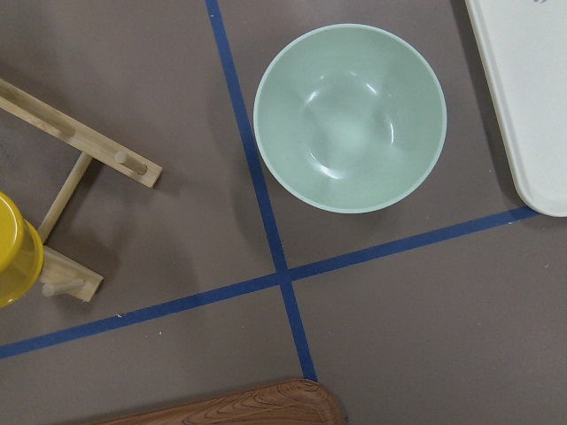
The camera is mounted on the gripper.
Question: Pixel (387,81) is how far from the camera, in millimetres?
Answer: 312 millimetres

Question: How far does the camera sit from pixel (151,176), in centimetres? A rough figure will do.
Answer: 32 centimetres

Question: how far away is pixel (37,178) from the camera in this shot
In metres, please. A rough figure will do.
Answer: 0.34 metres

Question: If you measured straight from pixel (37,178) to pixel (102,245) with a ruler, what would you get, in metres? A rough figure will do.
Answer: 0.08 metres

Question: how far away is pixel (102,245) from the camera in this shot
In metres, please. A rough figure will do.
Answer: 0.34 metres

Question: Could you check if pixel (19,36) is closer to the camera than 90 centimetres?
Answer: yes

